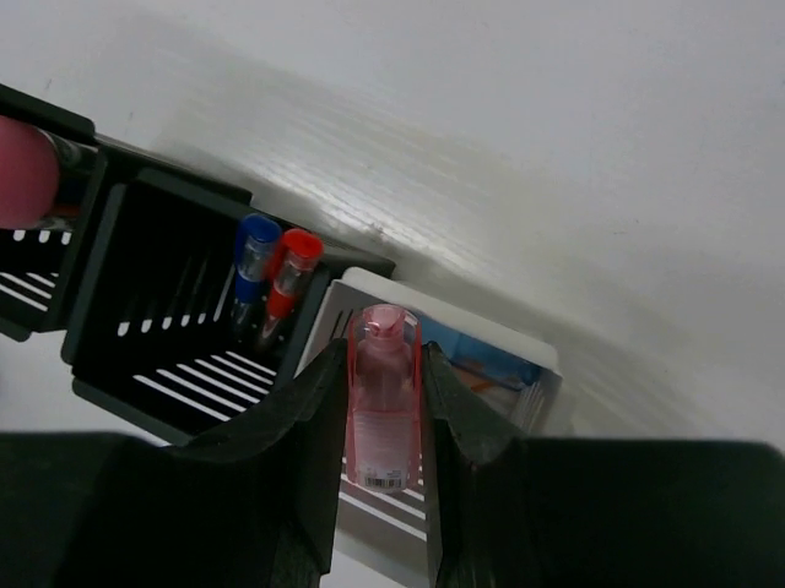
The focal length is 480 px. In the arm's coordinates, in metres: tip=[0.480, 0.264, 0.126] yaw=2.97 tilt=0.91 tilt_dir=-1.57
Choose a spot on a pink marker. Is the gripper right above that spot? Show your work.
Pink marker: pixel (383, 368)
Spot straight below the gripper: (384, 352)
Error right in the picture: about 0.002 m
Error up in the picture: about -0.003 m
Picture right, in the arm's axes = (cos(yaw), sin(yaw)) = (cos(2.97), sin(2.97)) = (-0.985, 0.171)
Picture up, in the arm's axes = (-sin(yaw), cos(yaw)) = (-0.171, -0.985)
Move = error right * picture right + error up * picture up = 0.002 * (-0.985, 0.171) + (-0.003) * (-0.171, -0.985) = (-0.001, 0.003) m
Target = tip + move = (0.480, 0.264) + (-0.001, 0.003) = (0.479, 0.267) m
Distance to move = sqrt((-0.001)^2 + 0.003^2) = 0.003 m
Lined up (within 0.02 m)? 0.003 < 0.02, so yes
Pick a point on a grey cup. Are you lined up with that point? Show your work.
Grey cup: pixel (466, 319)
Spot straight below the gripper: (384, 352)
Error right in the picture: about 0.025 m
Error up in the picture: about 0.012 m
Picture right, in the arm's axes = (cos(yaw), sin(yaw)) = (cos(2.97), sin(2.97)) = (-0.985, 0.171)
Picture up, in the arm's axes = (-sin(yaw), cos(yaw)) = (-0.171, -0.985)
Move = error right * picture right + error up * picture up = 0.025 * (-0.985, 0.171) + 0.012 * (-0.171, -0.985) = (-0.027, -0.008) m
Target = tip + move = (0.480, 0.264) + (-0.027, -0.008) = (0.453, 0.256) m
Distance to move = sqrt((-0.027)^2 + (-0.008)^2) = 0.028 m
Lined up (within 0.02 m)? 0.028 >= 0.02, so no
